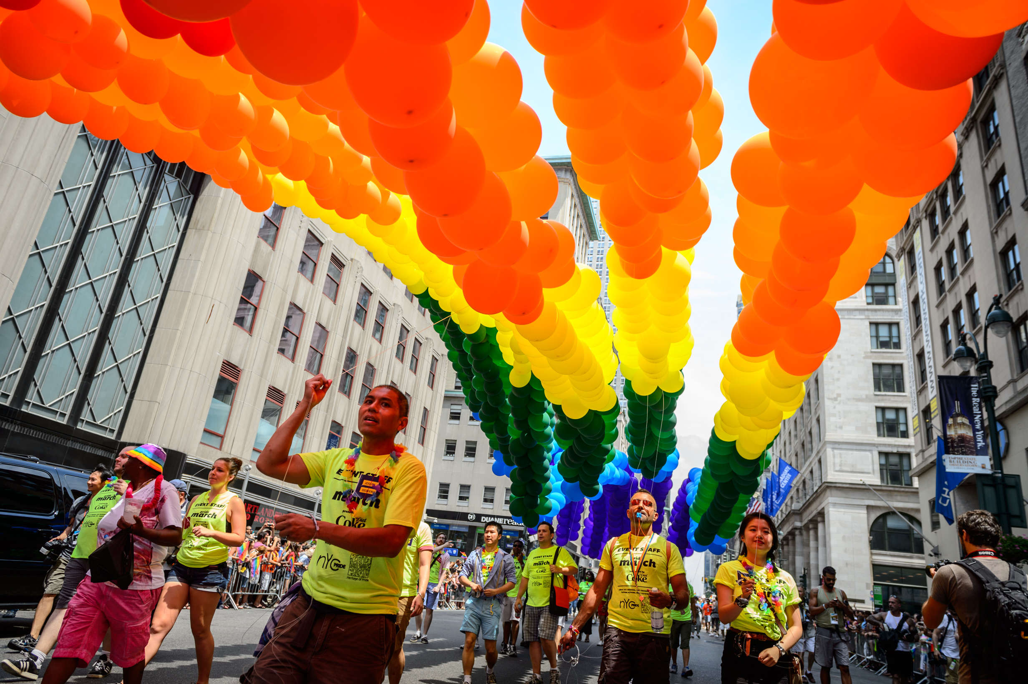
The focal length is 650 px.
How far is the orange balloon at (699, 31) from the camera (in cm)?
419.1
